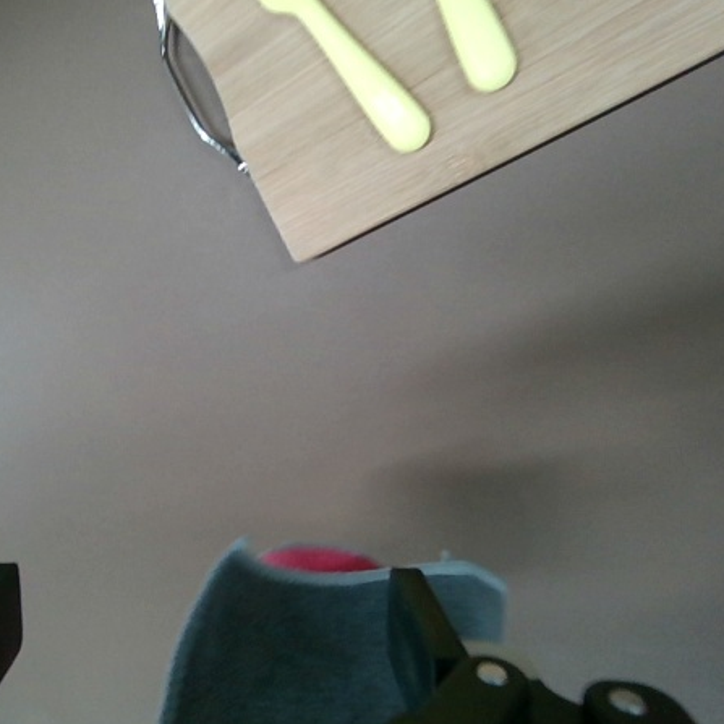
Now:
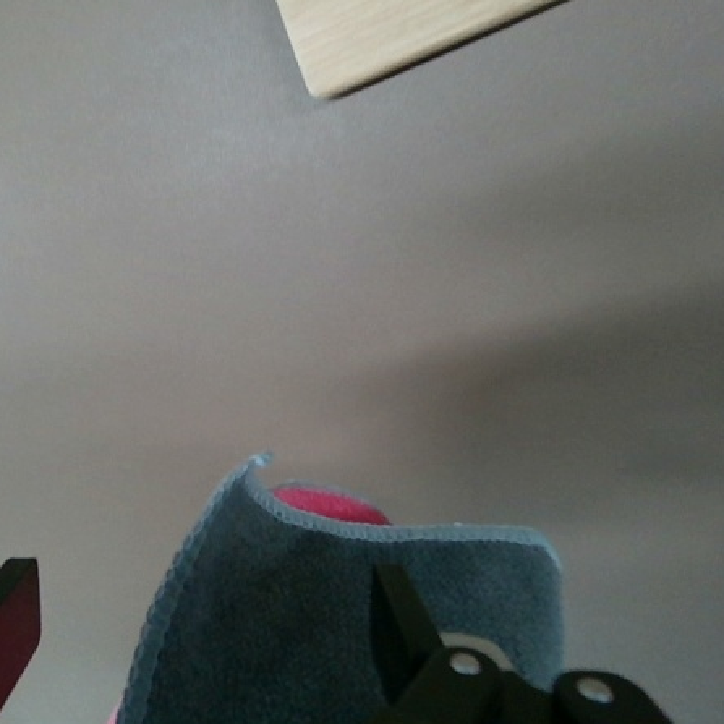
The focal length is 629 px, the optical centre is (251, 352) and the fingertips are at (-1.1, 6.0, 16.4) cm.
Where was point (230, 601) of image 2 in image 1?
[234, 640]
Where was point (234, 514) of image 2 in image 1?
[231, 580]
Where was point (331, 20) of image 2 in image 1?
[302, 209]
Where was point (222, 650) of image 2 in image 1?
[230, 673]
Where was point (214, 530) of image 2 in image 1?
[217, 593]
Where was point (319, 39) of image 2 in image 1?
[296, 222]
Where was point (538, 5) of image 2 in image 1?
[450, 188]
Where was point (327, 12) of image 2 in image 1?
[299, 203]
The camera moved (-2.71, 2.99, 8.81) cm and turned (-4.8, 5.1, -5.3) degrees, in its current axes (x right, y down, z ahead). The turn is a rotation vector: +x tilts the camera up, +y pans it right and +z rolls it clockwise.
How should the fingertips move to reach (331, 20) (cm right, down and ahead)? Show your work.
In image 1: (302, 209)
Lens distortion: small
With the camera's turn undone = (302, 209) rotated by (4.8, -5.1, 5.3) degrees = (262, 156)
Shift in y = 156 − 20 = 136 px
Pixels from centre = 156 − 352 = -196 px
Depth = (focal length × move down − pixels from centre × move ahead) / shift = (629 × 2.99 − (-196) × 8.81) / 136 = (1880.71 − (-1726.76)) / 136 = 3607.47 / 136 = 26.5 cm
Right of the camera = (x − centre x) × depth / focal length = (331 − 251) × 26.5 / 629 = 3.4 cm
Down from the camera = (y − centre y) × depth / focal length = (20 − 352) × 26.5 / 629 = -14.0 cm
From the fingertips = (right, down, depth) − fingertips = (3.4, -14.0, 26.5) − (-1.1, 6.0, 16.4) = (4.5, -20.0, 10.1) cm
Is that point where the fingertips would close? no
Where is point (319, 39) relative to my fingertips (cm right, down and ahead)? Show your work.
In image 1: (296, 222)
Lens distortion: small
With the camera's turn undone = (296, 222) rotated by (4.8, -5.1, 5.3) degrees = (255, 169)
Shift in y = 169 − 39 = 130 px
Pixels from centre = 169 − 352 = -183 px
Depth = (focal length × move down − pixels from centre × move ahead) / shift = (629 × 2.99 − (-183) × 8.81) / 130 = (1880.71 − (-1612.23)) / 130 = 3492.94 / 130 = 26.9 cm
Right of the camera ≈ 2.9 cm
Down from the camera ≈ -13.6 cm
From the fingertips = (right, down, depth) − fingertips = (2.9, -13.6, 26.9) − (-1.1, 6.0, 16.4) = (4.0, -19.6, 10.5) cm
Is that point where the fingertips would close? no
